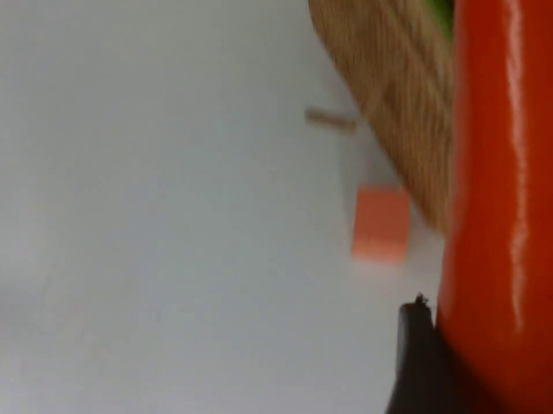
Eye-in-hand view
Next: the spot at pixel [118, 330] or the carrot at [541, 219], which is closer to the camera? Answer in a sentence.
The spot at pixel [118, 330] and the carrot at [541, 219] differ in depth, and the closer of them is the carrot at [541, 219].
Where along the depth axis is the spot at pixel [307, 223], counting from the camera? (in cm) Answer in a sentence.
In this image, the depth of the spot at pixel [307, 223] is roughly 37.6 centimeters.
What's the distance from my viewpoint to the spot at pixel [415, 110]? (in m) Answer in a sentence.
In camera coordinates, the spot at pixel [415, 110] has a depth of 0.296 meters.
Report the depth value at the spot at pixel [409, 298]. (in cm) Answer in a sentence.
The range from the camera to the spot at pixel [409, 298] is 34.7 centimeters.
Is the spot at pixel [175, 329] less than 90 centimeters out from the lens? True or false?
True.
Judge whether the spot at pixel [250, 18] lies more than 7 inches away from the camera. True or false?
True.
